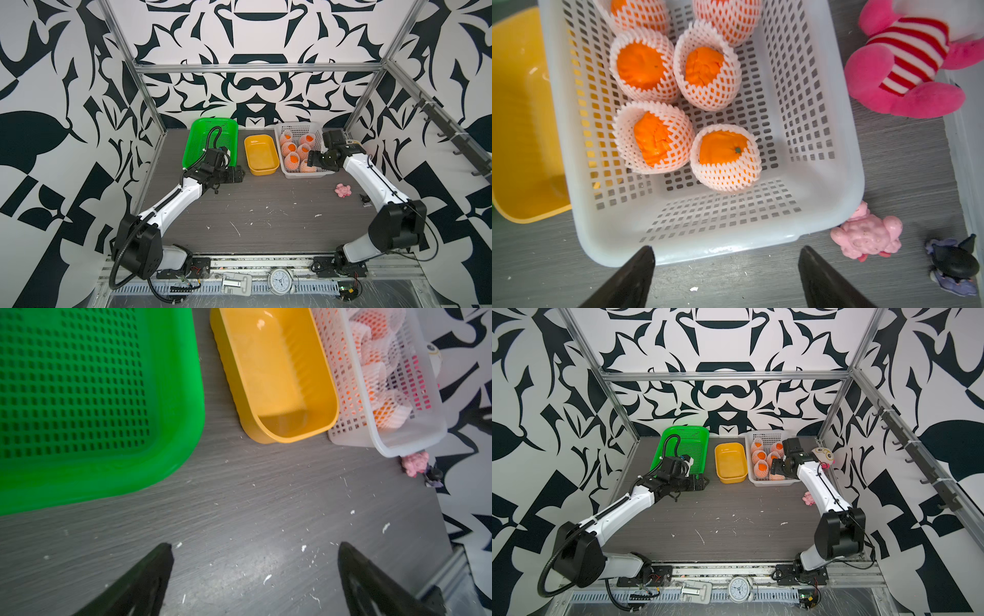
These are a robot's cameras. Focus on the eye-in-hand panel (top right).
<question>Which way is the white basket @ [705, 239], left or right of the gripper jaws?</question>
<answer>Left, judging by the image.</answer>
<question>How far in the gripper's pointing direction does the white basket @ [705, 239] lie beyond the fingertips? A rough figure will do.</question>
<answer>Estimated 5 cm.</answer>
